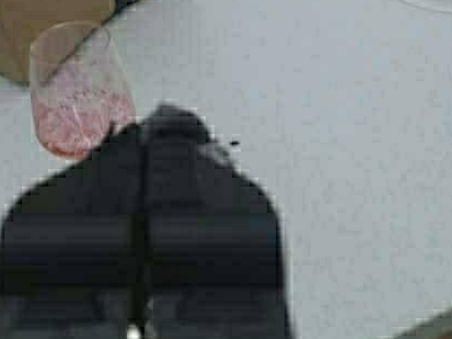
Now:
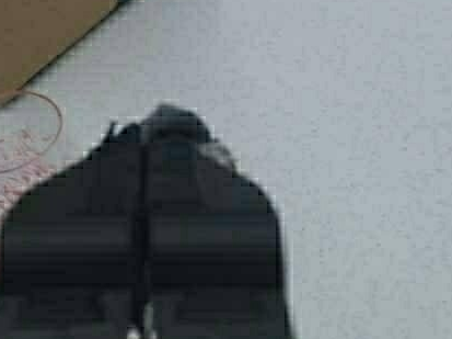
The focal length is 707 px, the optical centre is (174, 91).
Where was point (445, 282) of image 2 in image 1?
[381, 176]
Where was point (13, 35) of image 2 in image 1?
[38, 27]
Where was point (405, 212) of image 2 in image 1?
[350, 135]
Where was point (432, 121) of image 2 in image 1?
[369, 76]
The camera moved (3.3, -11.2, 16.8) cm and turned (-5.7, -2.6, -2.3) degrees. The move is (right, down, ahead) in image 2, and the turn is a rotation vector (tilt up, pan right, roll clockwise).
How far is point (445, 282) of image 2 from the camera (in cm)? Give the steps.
Match in image 1: (381, 176)
Lens distortion: small
Corrected for the turn = (381, 176) rotated by (5.7, 2.6, 2.3) degrees = (412, 115)
Parallax in y = 115 − 282 = -167 px
Pixels from centre = 115 − 91 = 24 px
Depth = (focal length × move down − pixels from centre × move ahead) / parallax = (707 × (-11.2) − 24 × 16.8) / (-167) = (-7918.4 − 403.2) / (-167) = -8321.6 / (-167) = 49.8 cm
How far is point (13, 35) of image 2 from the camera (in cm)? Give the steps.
Match in image 1: (38, 27)
Lens distortion: small
Corrected for the turn = (38, 27) rotated by (5.7, 2.6, 2.3) degrees = (73, -49)
Parallax in y = -49 − 35 = -84 px
Pixels from centre = -49 − 91 = -140 px
Depth = (focal length × move down − pixels from centre × move ahead) / parallax = (707 × (-11.2) − (-140) × 16.8) / (-84) = (-7918.4 − (-2352)) / (-84) = -5566.4 / (-84) = 66.3 cm
